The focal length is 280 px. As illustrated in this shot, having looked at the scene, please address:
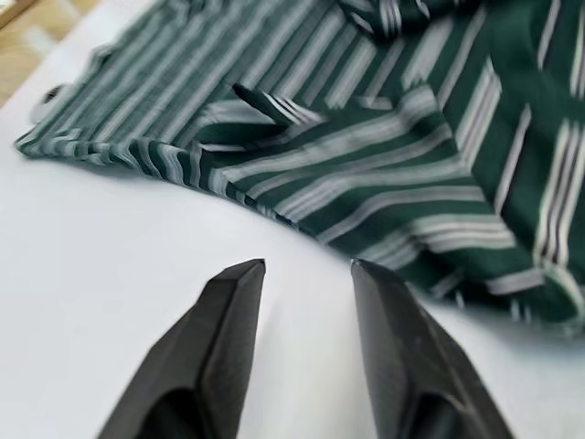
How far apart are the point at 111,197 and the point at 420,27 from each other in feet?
0.831

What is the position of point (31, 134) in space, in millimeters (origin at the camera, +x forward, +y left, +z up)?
(286, 279, 107)

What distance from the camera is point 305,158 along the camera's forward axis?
0.165 meters

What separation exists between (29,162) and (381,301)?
0.367 metres

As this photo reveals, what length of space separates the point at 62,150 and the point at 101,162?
57mm

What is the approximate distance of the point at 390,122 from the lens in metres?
0.158

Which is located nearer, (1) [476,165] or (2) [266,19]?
(1) [476,165]

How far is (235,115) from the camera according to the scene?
17.1cm

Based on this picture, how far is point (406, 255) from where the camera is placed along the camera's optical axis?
12.3 centimetres

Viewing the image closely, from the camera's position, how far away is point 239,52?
24.2 centimetres

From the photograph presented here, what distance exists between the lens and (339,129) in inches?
6.54

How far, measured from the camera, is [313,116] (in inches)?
6.85

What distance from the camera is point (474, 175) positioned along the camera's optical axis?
0.132 meters

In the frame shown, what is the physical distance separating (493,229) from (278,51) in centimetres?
20.9

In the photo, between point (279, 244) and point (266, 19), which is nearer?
point (279, 244)

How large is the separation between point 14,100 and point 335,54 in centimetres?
43.3

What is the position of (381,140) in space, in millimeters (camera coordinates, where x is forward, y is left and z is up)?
(155, -47, 54)

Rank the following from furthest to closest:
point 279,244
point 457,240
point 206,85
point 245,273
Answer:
1. point 206,85
2. point 279,244
3. point 457,240
4. point 245,273

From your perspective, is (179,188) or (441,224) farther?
(179,188)

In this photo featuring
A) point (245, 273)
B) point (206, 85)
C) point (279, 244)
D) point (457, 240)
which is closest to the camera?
point (245, 273)

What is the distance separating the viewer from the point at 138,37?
1.023 feet

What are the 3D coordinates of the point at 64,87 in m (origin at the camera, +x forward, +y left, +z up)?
(0.316, 0.270, 0.172)

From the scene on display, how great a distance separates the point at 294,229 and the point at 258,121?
73 millimetres
